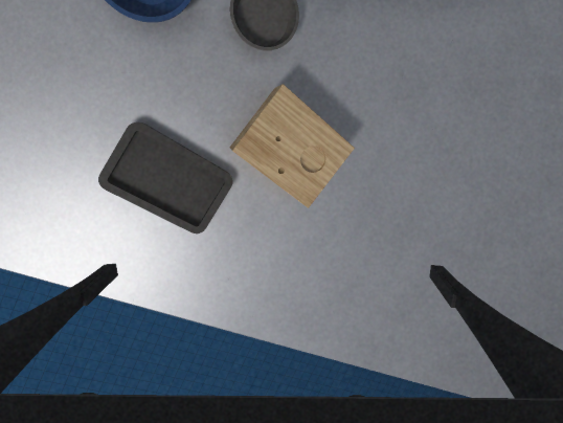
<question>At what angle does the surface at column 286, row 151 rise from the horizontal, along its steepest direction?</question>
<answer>0 degrees</answer>
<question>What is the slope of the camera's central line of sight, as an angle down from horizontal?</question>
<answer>71 degrees</answer>
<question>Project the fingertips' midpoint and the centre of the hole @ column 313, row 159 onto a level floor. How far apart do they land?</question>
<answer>8 centimeters</answer>
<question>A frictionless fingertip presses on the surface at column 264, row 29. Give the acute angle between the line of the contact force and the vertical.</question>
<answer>0 degrees</answer>
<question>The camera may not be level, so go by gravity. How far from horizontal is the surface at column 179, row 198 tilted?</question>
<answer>0 degrees</answer>
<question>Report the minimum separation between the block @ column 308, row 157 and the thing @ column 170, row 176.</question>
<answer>2 centimeters</answer>
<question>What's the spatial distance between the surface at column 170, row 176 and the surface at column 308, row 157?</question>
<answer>14 centimeters</answer>
